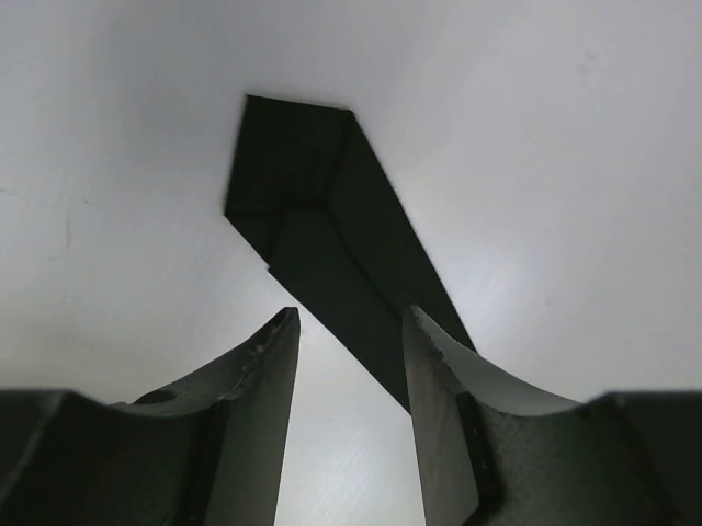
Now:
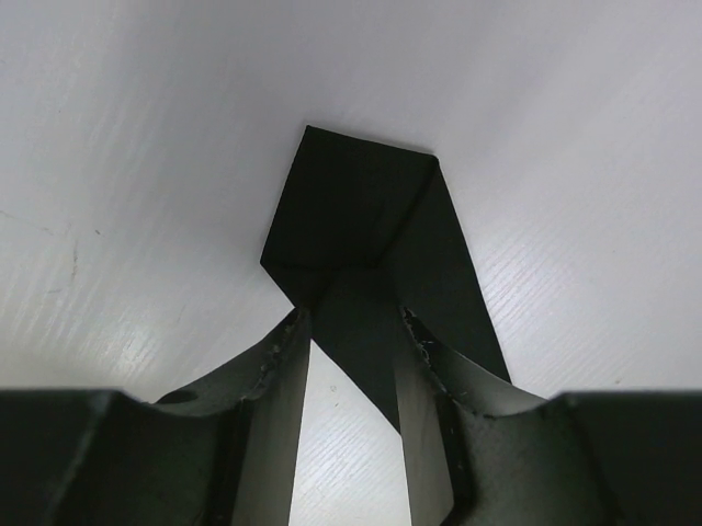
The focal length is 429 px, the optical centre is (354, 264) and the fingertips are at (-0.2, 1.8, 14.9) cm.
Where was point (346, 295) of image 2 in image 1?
[299, 238]
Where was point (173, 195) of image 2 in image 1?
[146, 162]
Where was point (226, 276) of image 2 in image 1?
[197, 230]
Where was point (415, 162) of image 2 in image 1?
[335, 117]
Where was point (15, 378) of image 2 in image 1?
[23, 345]
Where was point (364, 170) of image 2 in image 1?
[297, 127]
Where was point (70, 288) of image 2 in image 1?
[66, 254]
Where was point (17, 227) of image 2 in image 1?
[17, 202]
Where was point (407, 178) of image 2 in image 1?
[331, 131]
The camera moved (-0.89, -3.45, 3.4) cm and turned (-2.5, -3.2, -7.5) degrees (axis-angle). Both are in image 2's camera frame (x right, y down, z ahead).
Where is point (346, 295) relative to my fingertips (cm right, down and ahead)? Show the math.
In image 1: (299, 238)
Lens distortion: small
With the camera's turn undone = (299, 238) rotated by (2.5, 3.2, 7.5) degrees = (328, 214)
Parallax in y = 214 - 295 = -81 px
Pixels from centre = 214 - 264 = -50 px
Depth = (focal length · move down - pixels from centre · move ahead) / parallax = (429 · (-3.45) - (-50) · 3.4) / (-81) = (-1480.05 - (-170)) / (-81) = -1310.05 / (-81) = 16.2 cm
Right of the camera = (x - centre x) · depth / focal length = (346 - 354) · 16.2 / 429 = -0.3 cm
Down from the camera = (y - centre y) · depth / focal length = (295 - 264) · 16.2 / 429 = 1.2 cm
From the fingertips = (right, down, depth) - fingertips = (-0.3, 1.2, 16.2) - (-0.2, 1.8, 14.9) = (-0.1, -0.6, 1.3) cm
If I closed now, would that point be between the fingertips? maybe
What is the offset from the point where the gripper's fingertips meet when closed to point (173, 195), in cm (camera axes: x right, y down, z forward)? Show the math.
In image 1: (146, 162)
Lens distortion: small
With the camera's turn undone = (146, 162) rotated by (2.5, 3.2, 7.5) degrees = (188, 120)
Parallax in y = 120 - 195 = -75 px
Pixels from centre = 120 - 264 = -144 px
Depth = (focal length · move down - pixels from centre · move ahead) / parallax = (429 · (-3.45) - (-144) · 3.4) / (-75) = (-1480.05 - (-489.6)) / (-75) = -990.45 / (-75) = 13.2 cm
Right of the camera = (x - centre x) · depth / focal length = (173 - 354) · 13.2 / 429 = -5.6 cm
Down from the camera = (y - centre y) · depth / focal length = (195 - 264) · 13.2 / 429 = -2.1 cm
From the fingertips = (right, down, depth) - fingertips = (-5.6, -2.1, 13.2) - (-0.2, 1.8, 14.9) = (-5.4, -3.9, -1.7) cm
If I closed now, would that point be between the fingertips? no
